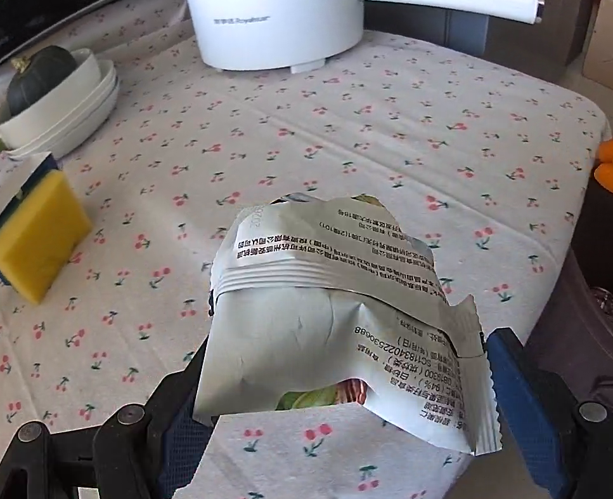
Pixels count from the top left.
Question: Distance from the surface at <94, 435> to the surface at <470, 31>, in mm? A rough figure will do.
Answer: 637 millimeters

Question: Not the pixel distance, the real one: how far is the surface at <200, 133> from the surface at <157, 101>, in mm? A rough figure will do.
Answer: 119 millimeters

Question: distance from camera to the surface at <310, 288>, in mm? A rough figure will do.
Answer: 95 millimeters

Question: Is the surface at <94, 435> farther from the camera than the surface at <200, 133>, or is it the other way around?
Answer: the surface at <200, 133>

